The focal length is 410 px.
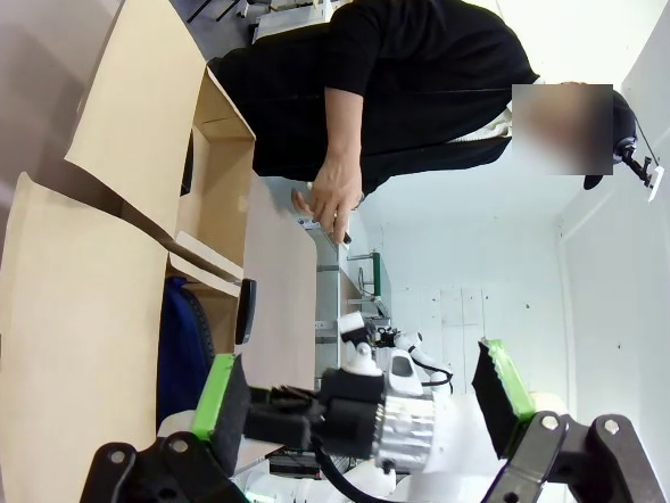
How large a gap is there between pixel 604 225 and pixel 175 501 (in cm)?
299.7

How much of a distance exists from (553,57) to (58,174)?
258.2 cm

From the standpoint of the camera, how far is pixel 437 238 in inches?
137.84

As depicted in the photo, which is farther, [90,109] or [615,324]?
[615,324]

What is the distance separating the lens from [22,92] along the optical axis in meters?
0.290

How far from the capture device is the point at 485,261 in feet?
10.953

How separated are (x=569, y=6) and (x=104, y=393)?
96.55 inches

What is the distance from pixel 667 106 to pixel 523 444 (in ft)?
7.882

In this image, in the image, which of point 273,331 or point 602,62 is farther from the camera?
point 602,62

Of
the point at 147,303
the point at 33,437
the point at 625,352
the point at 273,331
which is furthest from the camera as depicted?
the point at 625,352

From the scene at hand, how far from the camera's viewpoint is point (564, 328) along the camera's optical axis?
302.3cm

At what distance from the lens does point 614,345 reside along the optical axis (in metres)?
2.252

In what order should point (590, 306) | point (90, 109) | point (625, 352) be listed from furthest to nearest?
point (590, 306) > point (625, 352) > point (90, 109)

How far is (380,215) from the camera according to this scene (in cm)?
354.6

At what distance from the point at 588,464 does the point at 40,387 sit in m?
0.298

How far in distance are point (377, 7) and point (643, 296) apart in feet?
7.409

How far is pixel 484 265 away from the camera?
333.1cm

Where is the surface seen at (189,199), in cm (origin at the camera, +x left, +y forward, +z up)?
(22.3, 60.1, 7.9)

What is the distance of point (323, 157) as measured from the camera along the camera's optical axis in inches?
33.90

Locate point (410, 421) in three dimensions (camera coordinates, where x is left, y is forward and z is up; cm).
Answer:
(-7.0, 36.2, -16.0)

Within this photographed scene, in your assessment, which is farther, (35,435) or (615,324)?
(615,324)

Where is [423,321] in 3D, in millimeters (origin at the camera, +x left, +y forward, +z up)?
(-734, 3333, -580)

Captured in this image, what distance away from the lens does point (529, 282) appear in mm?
3195
